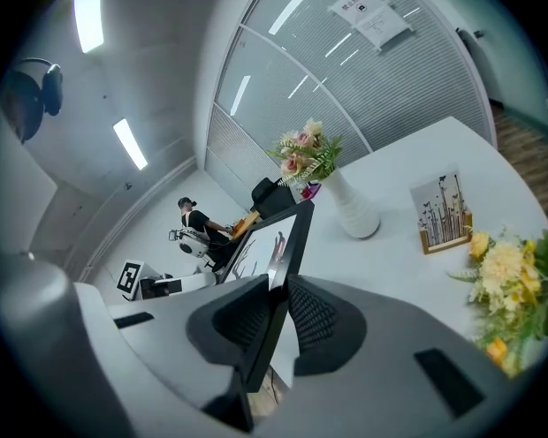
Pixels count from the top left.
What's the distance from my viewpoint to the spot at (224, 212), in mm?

3543 millimetres

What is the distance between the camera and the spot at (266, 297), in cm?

10.7 centimetres

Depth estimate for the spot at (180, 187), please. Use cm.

317.7 centimetres

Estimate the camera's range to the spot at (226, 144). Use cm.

206.6 centimetres

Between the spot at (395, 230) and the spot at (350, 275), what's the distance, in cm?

16.0 centimetres

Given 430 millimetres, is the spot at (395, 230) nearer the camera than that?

Yes

